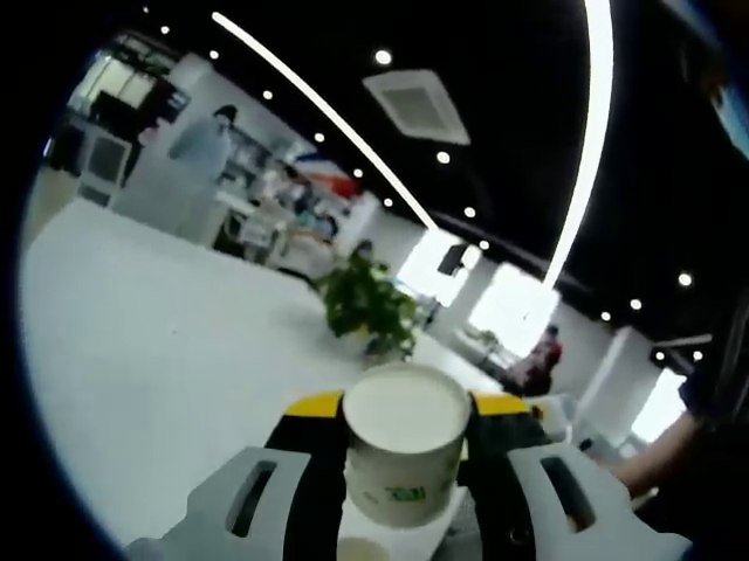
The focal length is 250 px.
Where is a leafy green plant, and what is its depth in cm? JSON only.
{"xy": [363, 300], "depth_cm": 70.9}
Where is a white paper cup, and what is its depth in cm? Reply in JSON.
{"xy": [406, 414], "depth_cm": 8.9}
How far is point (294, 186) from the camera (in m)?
4.287
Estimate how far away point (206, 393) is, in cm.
29.2
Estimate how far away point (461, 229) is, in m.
5.345
